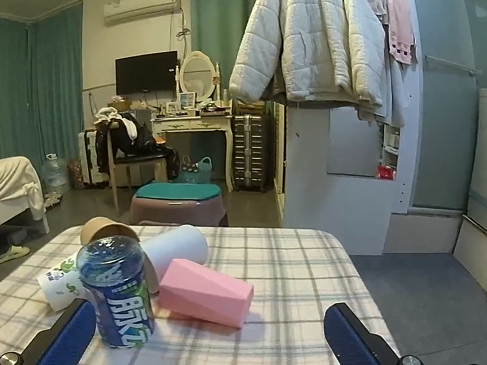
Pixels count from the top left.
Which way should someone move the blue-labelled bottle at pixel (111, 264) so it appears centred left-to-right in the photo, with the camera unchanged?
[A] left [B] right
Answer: [B]
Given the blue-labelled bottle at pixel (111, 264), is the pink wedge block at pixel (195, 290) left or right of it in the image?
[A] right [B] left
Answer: [A]
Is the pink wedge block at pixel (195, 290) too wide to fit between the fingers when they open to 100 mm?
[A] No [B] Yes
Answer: [A]
